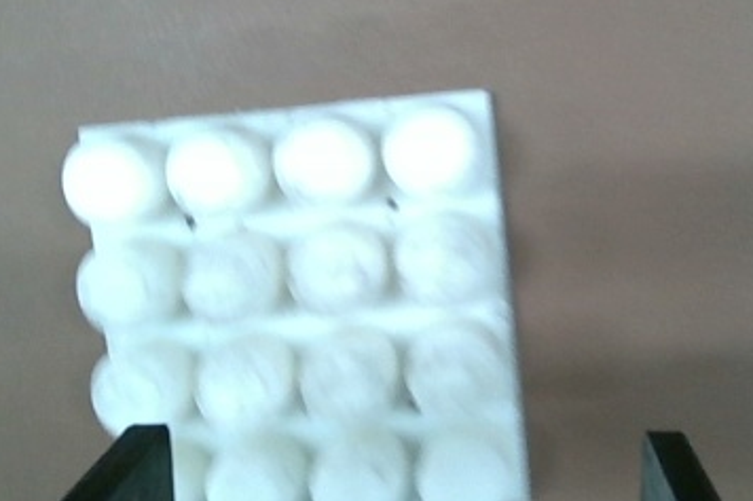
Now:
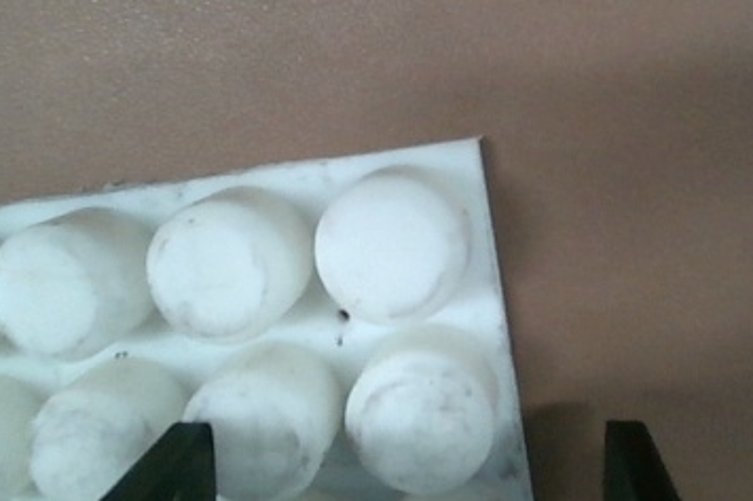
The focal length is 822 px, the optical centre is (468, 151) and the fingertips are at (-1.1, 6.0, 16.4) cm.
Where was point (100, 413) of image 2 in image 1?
[237, 254]
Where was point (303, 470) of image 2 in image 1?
[366, 294]
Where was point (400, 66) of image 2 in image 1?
[441, 44]
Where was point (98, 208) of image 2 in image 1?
[236, 123]
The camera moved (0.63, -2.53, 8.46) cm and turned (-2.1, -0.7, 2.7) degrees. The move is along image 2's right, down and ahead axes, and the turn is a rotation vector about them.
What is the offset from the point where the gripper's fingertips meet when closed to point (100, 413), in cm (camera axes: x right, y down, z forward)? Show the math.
In image 1: (237, 254)
Lens distortion: small
Corrected for the turn = (237, 254) rotated by (2.1, 0.7, -2.7) degrees = (253, 234)
Shift in y = 234 − 413 = -179 px
Pixels from centre = 234 − 151 = 83 px
Depth = (focal length × move down − pixels from centre × move ahead) ÷ shift = (822 × (-2.53) − 83 × 8.46) ÷ (-179) = (-2079.66 − 702.18) ÷ (-179) = -2781.84 ÷ (-179) = 15.5 cm
Right of the camera = (x − centre x) × depth ÷ focal length = (100 − 468) × 15.5 ÷ 822 = -6.9 cm
Down from the camera = (y − centre y) × depth ÷ focal length = (413 − 151) × 15.5 ÷ 822 = 4.9 cm
From the fingertips = (right, down, depth) − fingertips = (-6.9, 4.9, 15.5) − (-1.1, 6.0, 16.4) = (-5.8, -1.1, -0.9) cm
If I closed now, would that point be between the fingertips? no
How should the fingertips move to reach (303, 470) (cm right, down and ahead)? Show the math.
In image 1: (366, 294)
Lens distortion: small
Corrected for the turn = (366, 294) rotated by (2.1, 0.7, -2.7) degrees = (383, 267)
Shift in y = 267 − 470 = -203 px
Pixels from centre = 267 − 151 = 116 px
Depth = (focal length × move down − pixels from centre × move ahead) ÷ shift = (822 × (-2.53) − 116 × 8.46) ÷ (-203) = (-2079.66 − 981.36) ÷ (-203) = -3061.02 ÷ (-203) = 15.1 cm
Right of the camera = (x − centre x) × depth ÷ focal length = (303 − 468) × 15.1 ÷ 822 = -3.0 cm
Down from the camera = (y − centre y) × depth ÷ focal length = (470 − 151) × 15.1 ÷ 822 = 5.9 cm
From the fingertips = (right, down, depth) − fingertips = (-3.0, 5.9, 15.1) − (-1.1, 6.0, 16.4) = (-1.9, -0.1, -1.3) cm
If I closed now, would that point be between the fingertips? yes
